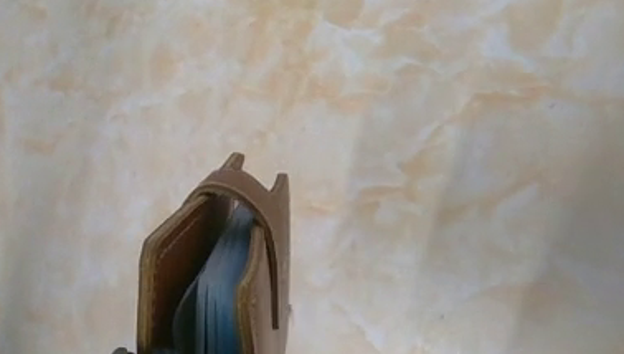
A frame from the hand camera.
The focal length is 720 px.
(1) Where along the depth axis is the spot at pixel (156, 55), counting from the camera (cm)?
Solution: roughly 45.9 centimeters
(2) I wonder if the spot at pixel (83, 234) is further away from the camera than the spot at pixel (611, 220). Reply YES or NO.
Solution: YES
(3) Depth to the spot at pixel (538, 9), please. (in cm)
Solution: roughly 30.4 centimeters
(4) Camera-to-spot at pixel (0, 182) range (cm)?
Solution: roughly 56.6 centimeters
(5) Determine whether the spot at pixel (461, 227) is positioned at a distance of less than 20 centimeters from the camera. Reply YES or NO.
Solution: NO
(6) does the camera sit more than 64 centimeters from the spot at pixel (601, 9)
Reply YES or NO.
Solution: NO
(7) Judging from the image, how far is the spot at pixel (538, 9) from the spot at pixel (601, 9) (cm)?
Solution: roughly 2.3 centimeters
